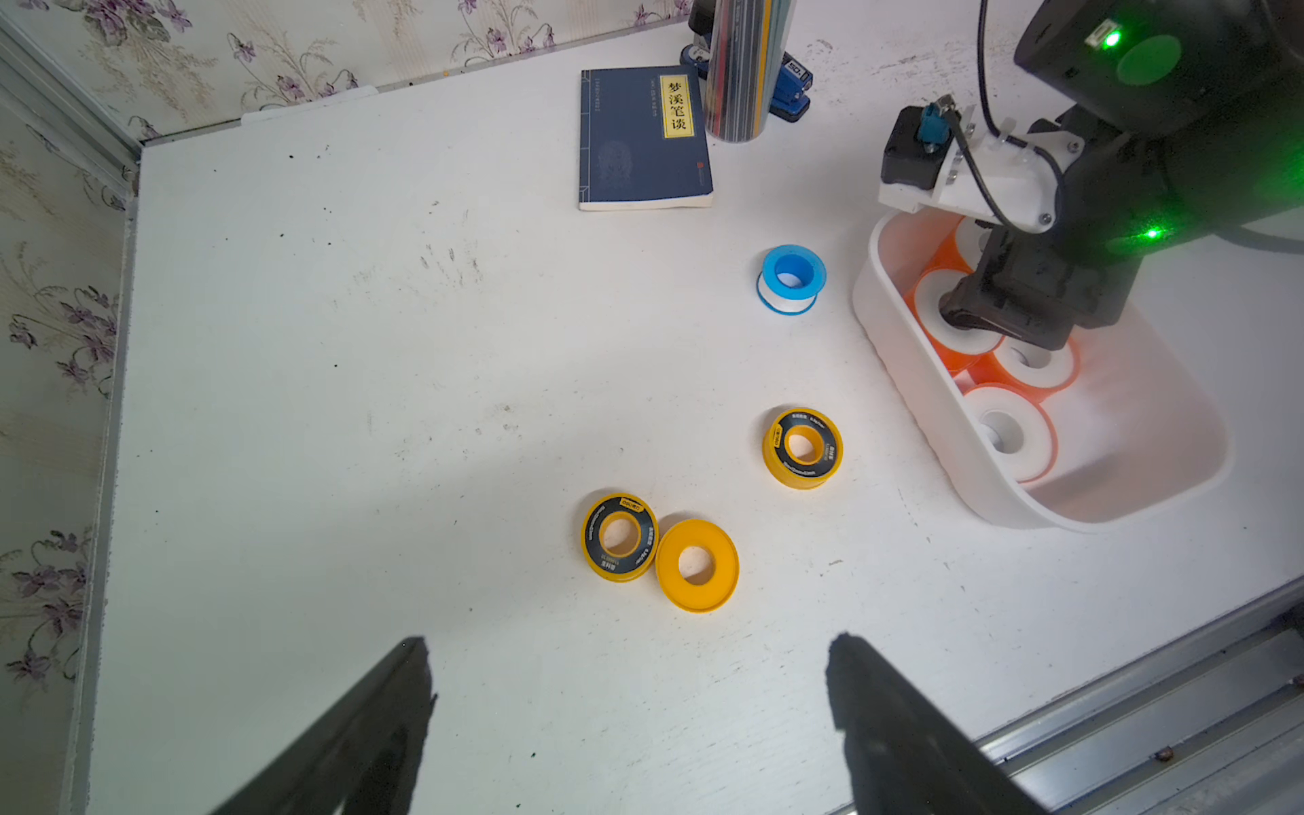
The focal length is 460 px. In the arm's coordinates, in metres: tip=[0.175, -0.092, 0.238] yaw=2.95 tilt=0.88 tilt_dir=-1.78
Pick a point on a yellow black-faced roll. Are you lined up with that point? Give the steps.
Yellow black-faced roll: pixel (619, 535)
Going straight down, the gripper lands at: (639, 630)
Error right in the picture ≈ -0.014 m
Error up in the picture ≈ 0.058 m
Picture right, in the arm's axes = (cos(yaw), sin(yaw)) = (cos(2.95), sin(2.95)) = (-0.982, 0.190)
Picture up, in the arm's axes = (-sin(yaw), cos(yaw)) = (-0.190, -0.982)
Move = error right × picture right + error up × picture up = -0.014 × (-0.982, 0.190) + 0.058 × (-0.190, -0.982) = (0.003, -0.060) m
Goal = tip + move = (0.175, -0.092) + (0.003, -0.060) = (0.178, -0.152) m
Length of the move = √(0.003² + (-0.060)²) = 0.060 m
Lined up (within 0.02 m)? 0.060 ≥ 0.02, so no
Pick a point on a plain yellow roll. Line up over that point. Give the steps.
Plain yellow roll: pixel (696, 564)
Going straight down, the gripper lands at: (639, 630)
Error right in the picture ≈ 0.040 m
Error up in the picture ≈ 0.040 m
Picture right, in the arm's axes = (cos(yaw), sin(yaw)) = (cos(2.95), sin(2.95)) = (-0.982, 0.190)
Picture up, in the arm's axes = (-sin(yaw), cos(yaw)) = (-0.190, -0.982)
Move = error right × picture right + error up × picture up = 0.040 × (-0.982, 0.190) + 0.040 × (-0.190, -0.982) = (-0.047, -0.032) m
Goal = tip + move = (0.175, -0.092) + (-0.047, -0.032) = (0.128, -0.124) m
Length of the move = √((-0.047)² + (-0.032)²) = 0.057 m
Already lined up (within 0.02 m)? 0.057 ≥ 0.02, so no
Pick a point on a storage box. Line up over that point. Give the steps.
Storage box: pixel (911, 403)
Going straight down, the gripper lands at: (639, 630)
Error right in the picture ≈ 0.211 m
Error up in the picture ≈ 0.149 m
Picture right, in the arm's axes = (cos(yaw), sin(yaw)) = (cos(2.95), sin(2.95)) = (-0.982, 0.190)
Picture up, in the arm's axes = (-sin(yaw), cos(yaw)) = (-0.190, -0.982)
Move = error right × picture right + error up × picture up = 0.211 × (-0.982, 0.190) + 0.149 × (-0.190, -0.982) = (-0.236, -0.106) m
Goal = tip + move = (0.175, -0.092) + (-0.236, -0.106) = (-0.061, -0.198) m
Length of the move = √((-0.236)² + (-0.106)²) = 0.259 m
Already lined up (within 0.02 m)? 0.259 ≥ 0.02, so no
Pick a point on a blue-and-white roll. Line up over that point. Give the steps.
Blue-and-white roll: pixel (791, 276)
Going straight down, the gripper lands at: (639, 630)
Error right in the picture ≈ 0.137 m
Error up in the picture ≈ 0.271 m
Picture right, in the arm's axes = (cos(yaw), sin(yaw)) = (cos(2.95), sin(2.95)) = (-0.982, 0.190)
Picture up, in the arm's axes = (-sin(yaw), cos(yaw)) = (-0.190, -0.982)
Move = error right × picture right + error up × picture up = 0.137 × (-0.982, 0.190) + 0.271 × (-0.190, -0.982) = (-0.186, -0.240) m
Goal = tip + move = (0.175, -0.092) + (-0.186, -0.240) = (-0.011, -0.332) m
Length of the move = √((-0.186)² + (-0.240)²) = 0.304 m
Already lined up (within 0.02 m)? 0.304 ≥ 0.02, so no
